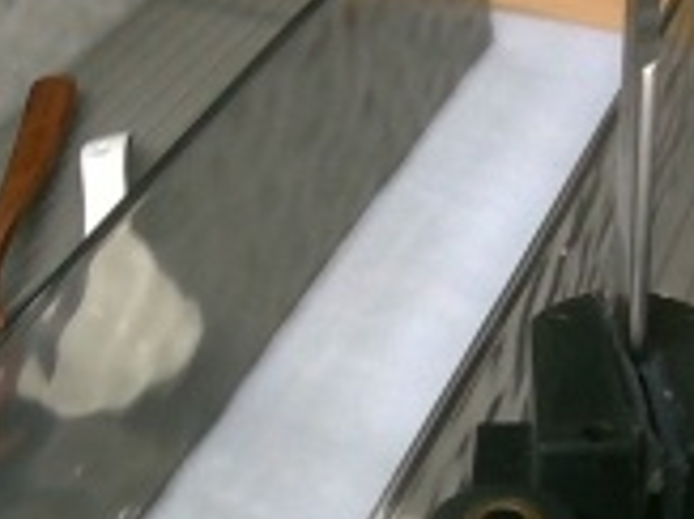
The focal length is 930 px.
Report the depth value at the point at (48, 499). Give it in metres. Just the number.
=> 0.208
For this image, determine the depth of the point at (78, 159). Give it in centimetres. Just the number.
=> 34.0
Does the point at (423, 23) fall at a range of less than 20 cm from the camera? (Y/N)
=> N
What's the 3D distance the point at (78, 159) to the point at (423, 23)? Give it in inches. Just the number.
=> 5.0
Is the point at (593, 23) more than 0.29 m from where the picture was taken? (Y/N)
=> Y
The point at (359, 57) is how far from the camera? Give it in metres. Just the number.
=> 0.273
